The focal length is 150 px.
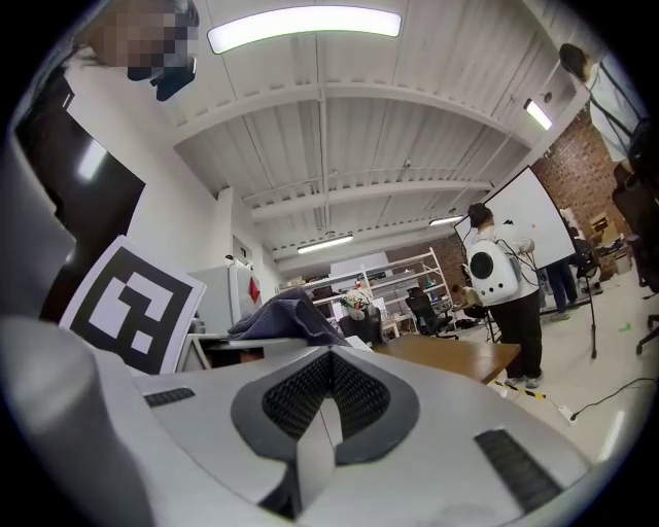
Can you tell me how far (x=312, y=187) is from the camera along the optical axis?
2.235 metres

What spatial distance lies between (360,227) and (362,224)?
0.139 meters

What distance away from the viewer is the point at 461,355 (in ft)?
1.731

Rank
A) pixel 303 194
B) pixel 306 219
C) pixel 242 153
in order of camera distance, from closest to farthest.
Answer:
pixel 242 153 < pixel 303 194 < pixel 306 219

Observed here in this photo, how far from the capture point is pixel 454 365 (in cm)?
47.4

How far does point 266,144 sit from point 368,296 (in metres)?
2.077

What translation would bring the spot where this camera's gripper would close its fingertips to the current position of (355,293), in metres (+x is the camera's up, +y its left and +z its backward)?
(-0.280, -0.284, -1.645)

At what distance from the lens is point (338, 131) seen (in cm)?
145.3

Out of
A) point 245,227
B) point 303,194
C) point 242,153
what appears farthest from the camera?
point 303,194

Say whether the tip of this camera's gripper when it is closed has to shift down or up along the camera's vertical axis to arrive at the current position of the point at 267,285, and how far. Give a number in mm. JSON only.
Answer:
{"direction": "down", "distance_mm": 353}

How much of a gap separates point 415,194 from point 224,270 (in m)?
3.526

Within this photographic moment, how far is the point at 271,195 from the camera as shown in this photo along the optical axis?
7.009ft

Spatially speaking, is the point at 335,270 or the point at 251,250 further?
the point at 335,270

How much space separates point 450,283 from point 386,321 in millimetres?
3870

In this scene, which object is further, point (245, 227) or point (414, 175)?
point (414, 175)

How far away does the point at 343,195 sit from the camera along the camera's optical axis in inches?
93.40

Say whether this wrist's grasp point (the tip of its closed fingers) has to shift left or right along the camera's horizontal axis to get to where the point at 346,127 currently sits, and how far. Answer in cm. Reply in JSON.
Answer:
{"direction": "right", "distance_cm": 17.6}

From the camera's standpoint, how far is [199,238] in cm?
123.8

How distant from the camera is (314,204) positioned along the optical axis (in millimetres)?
2353

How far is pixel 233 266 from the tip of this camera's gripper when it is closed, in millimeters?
901

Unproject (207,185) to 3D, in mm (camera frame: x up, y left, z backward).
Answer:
(1009, 1579, -1534)

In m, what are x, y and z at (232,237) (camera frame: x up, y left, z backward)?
(0.309, 1.107, -1.543)

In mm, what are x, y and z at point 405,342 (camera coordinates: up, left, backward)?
(-629, -597, -1116)

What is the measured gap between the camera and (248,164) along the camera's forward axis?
1.553 metres

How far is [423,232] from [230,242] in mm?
4986

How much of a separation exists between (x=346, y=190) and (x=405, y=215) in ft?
6.866

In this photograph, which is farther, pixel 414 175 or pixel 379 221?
pixel 379 221
